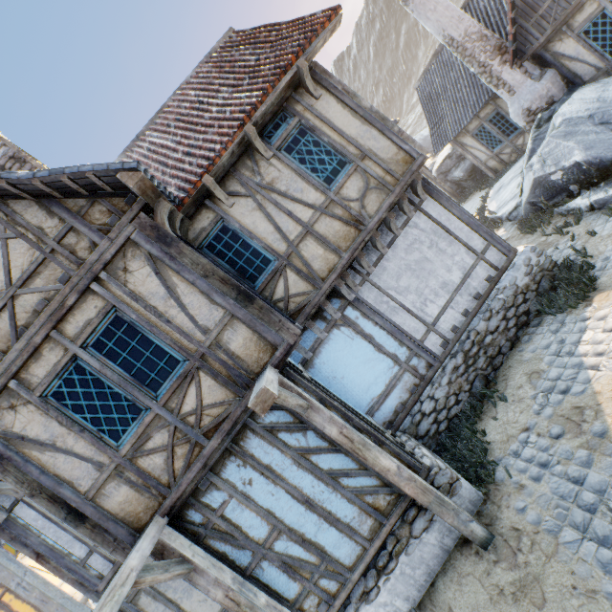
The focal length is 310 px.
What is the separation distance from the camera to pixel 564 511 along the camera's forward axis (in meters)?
3.92

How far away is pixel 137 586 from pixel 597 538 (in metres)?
5.29

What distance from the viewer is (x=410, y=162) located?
6.21 metres

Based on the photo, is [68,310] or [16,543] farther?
[16,543]

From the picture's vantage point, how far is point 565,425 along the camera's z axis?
4605 mm

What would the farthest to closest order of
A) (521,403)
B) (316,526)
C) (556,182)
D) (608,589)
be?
(556,182)
(521,403)
(316,526)
(608,589)

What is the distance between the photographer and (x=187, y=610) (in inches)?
250

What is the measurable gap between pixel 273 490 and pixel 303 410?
1.55 m

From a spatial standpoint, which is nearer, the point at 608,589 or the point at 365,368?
the point at 608,589

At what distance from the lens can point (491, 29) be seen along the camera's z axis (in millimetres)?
11352

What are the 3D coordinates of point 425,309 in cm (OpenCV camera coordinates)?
(260, 7, 670)

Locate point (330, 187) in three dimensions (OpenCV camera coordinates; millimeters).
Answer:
(481, -2329, 6035)

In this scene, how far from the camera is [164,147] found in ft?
22.4

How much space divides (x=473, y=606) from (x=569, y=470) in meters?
2.23

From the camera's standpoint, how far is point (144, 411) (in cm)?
443

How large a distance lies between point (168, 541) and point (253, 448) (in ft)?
5.02

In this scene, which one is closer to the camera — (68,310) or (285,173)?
(68,310)

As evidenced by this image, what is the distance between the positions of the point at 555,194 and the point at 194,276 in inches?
387

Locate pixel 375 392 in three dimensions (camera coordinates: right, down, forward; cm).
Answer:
(147, 184, 651)

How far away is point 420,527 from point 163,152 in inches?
340

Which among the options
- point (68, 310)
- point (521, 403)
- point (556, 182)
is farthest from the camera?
point (556, 182)

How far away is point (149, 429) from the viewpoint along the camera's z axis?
4422 millimetres

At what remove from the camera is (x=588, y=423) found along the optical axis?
4.35m
